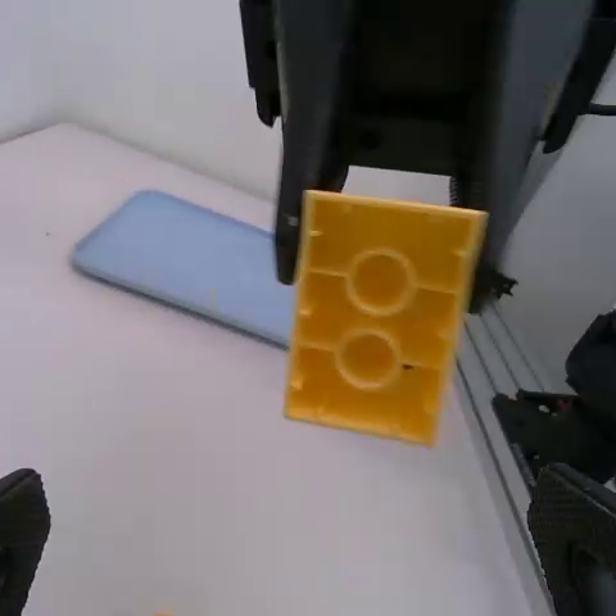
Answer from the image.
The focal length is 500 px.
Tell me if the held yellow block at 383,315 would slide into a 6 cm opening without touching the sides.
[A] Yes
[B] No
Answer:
A
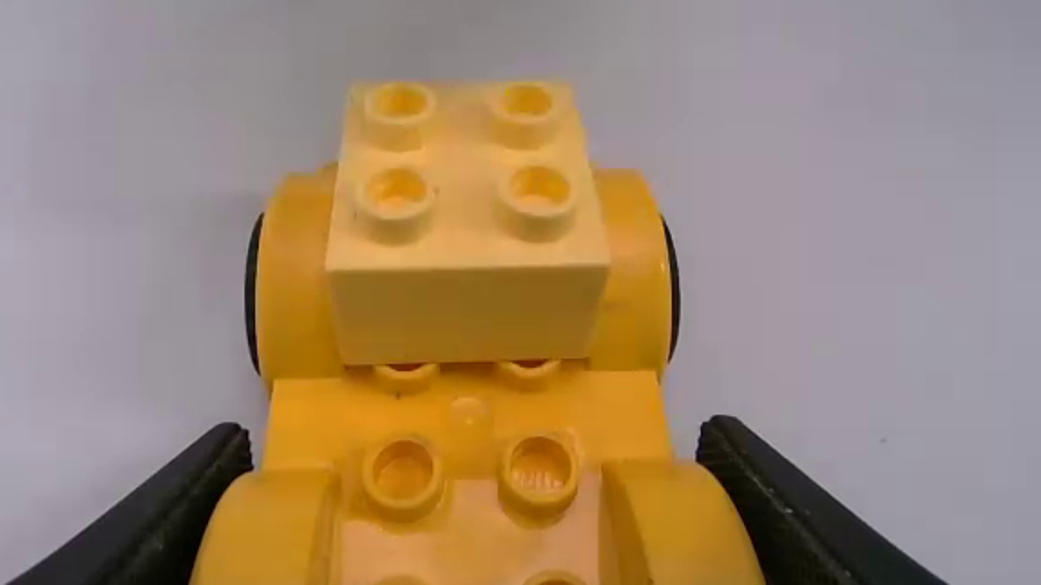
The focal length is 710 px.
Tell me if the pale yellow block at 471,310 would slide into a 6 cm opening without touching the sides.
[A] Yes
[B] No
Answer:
A
